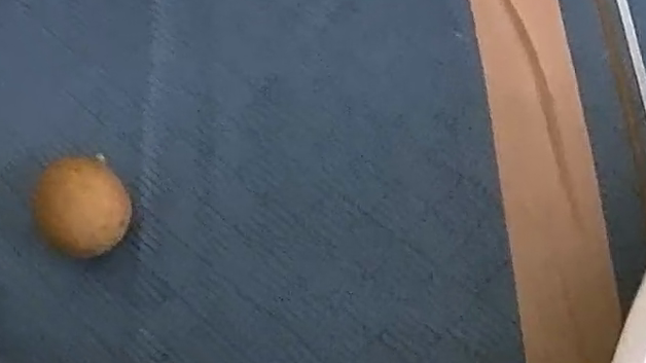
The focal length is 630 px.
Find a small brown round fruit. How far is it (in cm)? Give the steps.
Position in the image: (84, 211)
Opposite edges: (82, 156), (82, 258)
Size in the image = 258 − 156 = 102 px
Real size ≈ 2.6 cm
Distance = focal length × real size / size in the image = 630 × 2.6 / 102 = 16.1 cm
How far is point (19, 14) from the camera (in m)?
0.197
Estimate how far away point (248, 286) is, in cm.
15.6
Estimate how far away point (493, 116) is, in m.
0.163
